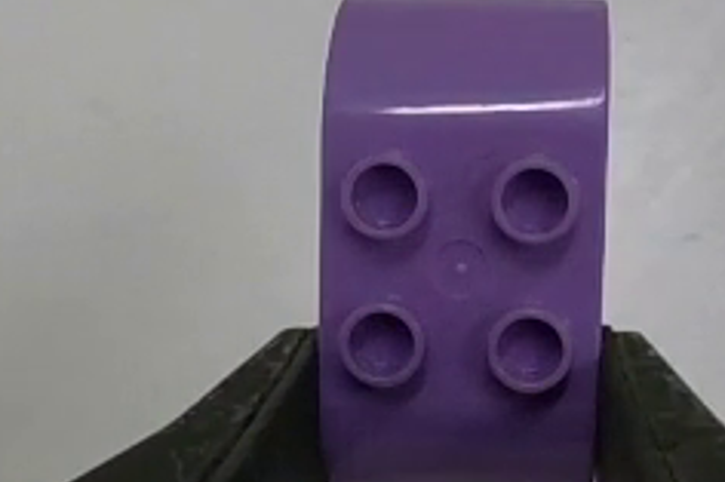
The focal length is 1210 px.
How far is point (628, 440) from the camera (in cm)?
10.8
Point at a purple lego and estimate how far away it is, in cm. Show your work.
Location: (465, 102)
Endpoints: (319, 244), (602, 252)
Apparent size = √((602 - 319)² + (252 - 244)²) = 283 px
Physical size ≈ 3.1 cm
Distance from the camera = focal length × physical size / apparent size = 1210 × 3.1 / 283 = 13.3 cm
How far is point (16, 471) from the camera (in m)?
0.32
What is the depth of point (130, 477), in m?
0.10
